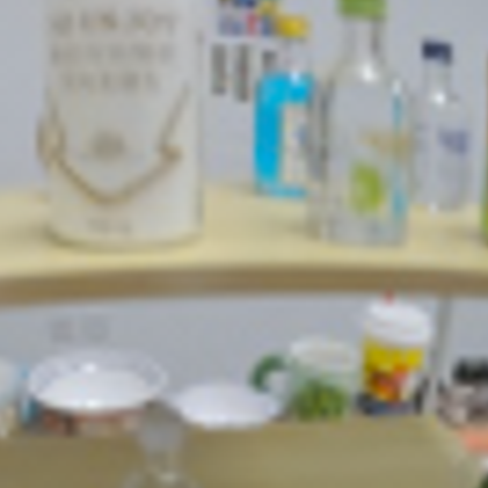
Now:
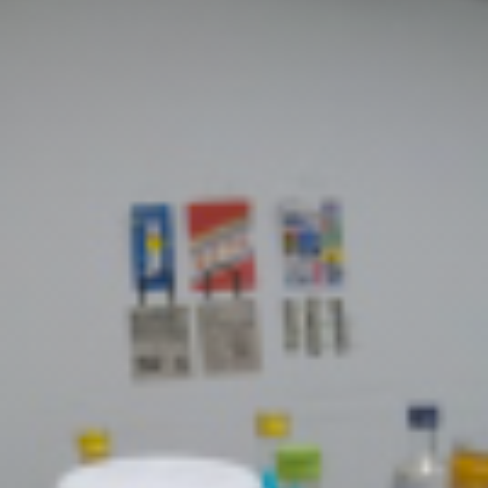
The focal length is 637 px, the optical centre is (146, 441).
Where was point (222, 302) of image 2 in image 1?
hidden
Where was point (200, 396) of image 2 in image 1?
hidden
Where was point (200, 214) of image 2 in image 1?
out of view
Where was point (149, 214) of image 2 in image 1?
out of view
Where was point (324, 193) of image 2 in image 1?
out of view
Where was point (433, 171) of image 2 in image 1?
out of view
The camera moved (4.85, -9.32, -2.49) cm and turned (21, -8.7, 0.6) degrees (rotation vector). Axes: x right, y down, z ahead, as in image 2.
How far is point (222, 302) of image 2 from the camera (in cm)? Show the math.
In image 1: hidden, so can't triangulate
Depth ~ 200.9 cm
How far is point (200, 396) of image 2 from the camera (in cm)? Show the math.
In image 1: hidden, so can't triangulate
Depth ~ 205.7 cm
